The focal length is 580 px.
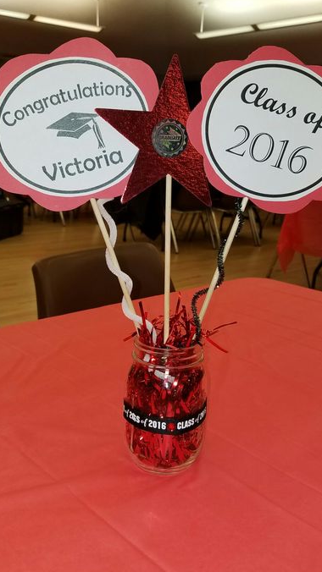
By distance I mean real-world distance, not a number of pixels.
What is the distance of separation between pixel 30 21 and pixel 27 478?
9856 millimetres

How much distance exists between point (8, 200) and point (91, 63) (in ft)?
20.4

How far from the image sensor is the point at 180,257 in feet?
18.0

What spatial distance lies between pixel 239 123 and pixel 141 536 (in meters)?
0.51

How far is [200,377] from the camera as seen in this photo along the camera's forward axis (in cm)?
69

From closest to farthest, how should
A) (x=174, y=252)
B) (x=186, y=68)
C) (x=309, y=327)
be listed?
(x=309, y=327), (x=174, y=252), (x=186, y=68)

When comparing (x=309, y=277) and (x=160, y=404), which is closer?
(x=160, y=404)

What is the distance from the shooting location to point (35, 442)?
2.53ft

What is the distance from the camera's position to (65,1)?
8953 mm

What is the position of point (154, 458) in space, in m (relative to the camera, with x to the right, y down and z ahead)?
(-0.01, 0.21, 0.70)

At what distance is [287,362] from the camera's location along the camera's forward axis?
3.48 feet

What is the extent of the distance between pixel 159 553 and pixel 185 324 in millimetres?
269

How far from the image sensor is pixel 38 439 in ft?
2.55

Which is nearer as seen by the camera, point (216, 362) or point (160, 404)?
point (160, 404)

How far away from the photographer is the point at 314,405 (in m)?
0.89

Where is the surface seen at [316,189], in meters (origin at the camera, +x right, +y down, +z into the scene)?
(0.21, -0.13, 0.79)

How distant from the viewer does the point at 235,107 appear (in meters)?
0.75

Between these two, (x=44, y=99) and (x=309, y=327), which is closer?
(x=44, y=99)

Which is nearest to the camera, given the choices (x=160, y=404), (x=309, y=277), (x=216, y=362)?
(x=160, y=404)

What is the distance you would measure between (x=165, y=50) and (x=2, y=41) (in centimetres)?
309

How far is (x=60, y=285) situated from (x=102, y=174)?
776 mm

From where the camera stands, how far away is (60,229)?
710cm

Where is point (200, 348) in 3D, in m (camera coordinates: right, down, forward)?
(0.05, 0.07, 0.68)
